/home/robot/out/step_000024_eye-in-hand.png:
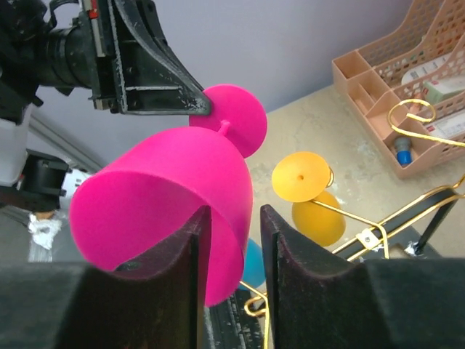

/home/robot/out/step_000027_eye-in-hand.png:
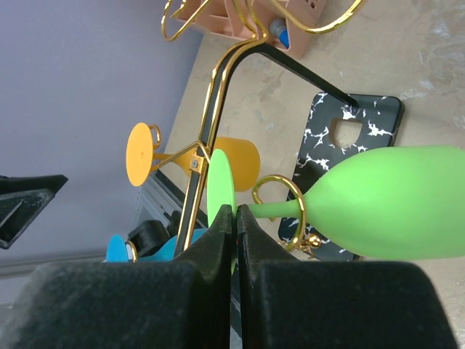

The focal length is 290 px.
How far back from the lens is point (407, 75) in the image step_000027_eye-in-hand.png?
I'd say 400 mm.
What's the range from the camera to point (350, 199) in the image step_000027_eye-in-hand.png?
About 166 mm.
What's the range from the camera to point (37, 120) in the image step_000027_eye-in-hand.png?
Its depth is about 630 mm.
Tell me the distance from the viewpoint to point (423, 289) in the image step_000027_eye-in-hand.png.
Somewhere near 32 mm.
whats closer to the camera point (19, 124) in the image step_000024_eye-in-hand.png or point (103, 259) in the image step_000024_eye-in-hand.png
point (103, 259) in the image step_000024_eye-in-hand.png
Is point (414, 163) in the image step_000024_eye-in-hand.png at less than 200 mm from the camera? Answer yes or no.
No
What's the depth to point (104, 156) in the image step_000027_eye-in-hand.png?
Point (104, 156) in the image step_000027_eye-in-hand.png sits about 763 mm away.
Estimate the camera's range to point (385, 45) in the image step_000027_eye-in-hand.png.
Somewhere near 424 mm.
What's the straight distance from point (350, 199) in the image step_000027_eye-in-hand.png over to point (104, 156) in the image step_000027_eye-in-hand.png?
They're about 735 mm apart.
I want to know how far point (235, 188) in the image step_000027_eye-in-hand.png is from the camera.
404 mm from the camera.
